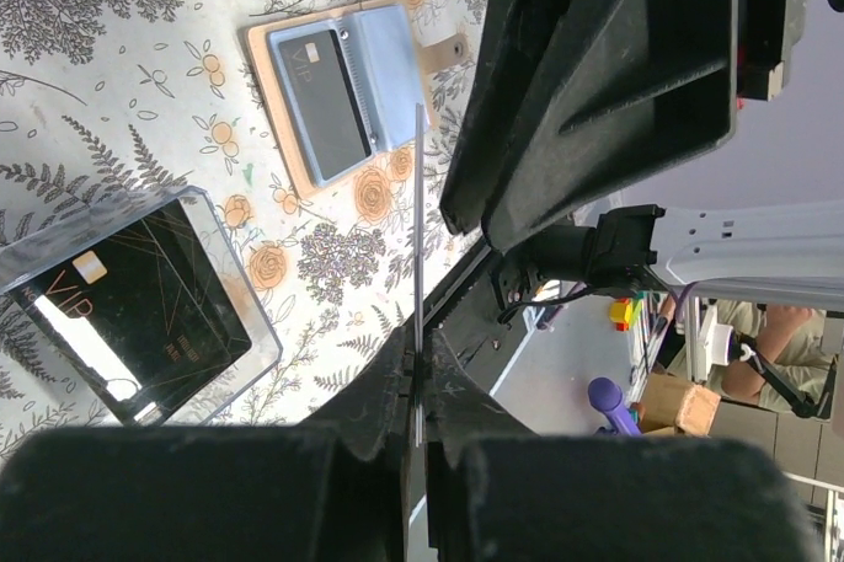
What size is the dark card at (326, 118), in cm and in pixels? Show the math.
True span ≈ 8.6 cm
Edges: (302, 37), (342, 171)
Span in the image = √((342 - 302)² + (171 - 37)²) = 140 px
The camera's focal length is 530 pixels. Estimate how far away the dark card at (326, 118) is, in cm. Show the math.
Distance = focal length × true span / span in the image = 530 × 8.6 / 140 = 32.6 cm
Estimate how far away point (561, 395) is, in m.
0.726
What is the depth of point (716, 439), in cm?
3.4
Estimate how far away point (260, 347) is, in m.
0.269
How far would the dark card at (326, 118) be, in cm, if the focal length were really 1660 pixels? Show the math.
Distance = focal length × true span / span in the image = 1660 × 8.6 / 140 = 102.0 cm
